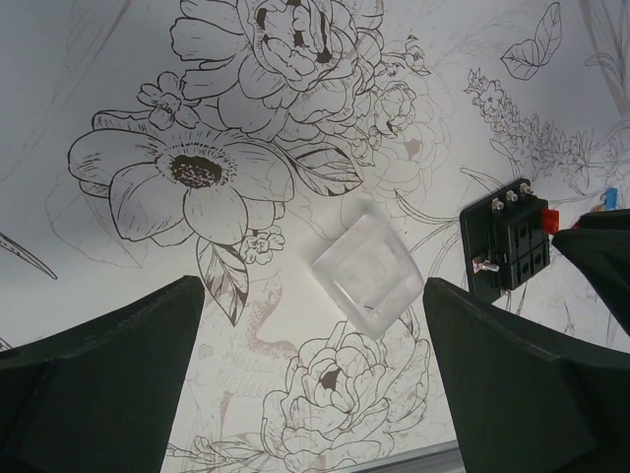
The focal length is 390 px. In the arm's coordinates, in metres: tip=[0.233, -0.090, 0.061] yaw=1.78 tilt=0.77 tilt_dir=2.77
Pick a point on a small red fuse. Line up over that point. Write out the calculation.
Small red fuse: at (549, 216)
Going straight down, the gripper lands at: (250, 247)
Error right in the image ≈ 0.224 m
Error up in the image ≈ 0.000 m
Image right, in the arm's axes = (cos(yaw), sin(yaw)) = (cos(1.78), sin(1.78)) = (-0.208, 0.978)
Image up, in the arm's axes = (-sin(yaw), cos(yaw)) = (-0.978, -0.208)
Move = error right × image right + error up × image up = 0.224 × (-0.208, 0.978) + 0.000 × (-0.978, -0.208) = (-0.047, 0.219) m
New position = tip + move = (0.233, -0.090) + (-0.047, 0.219) = (0.186, 0.129) m
Length of the move = √((-0.047)² + 0.219²) = 0.224 m
Lined up before moving (within 0.02 m)? 0.224 ≥ 0.02, so no
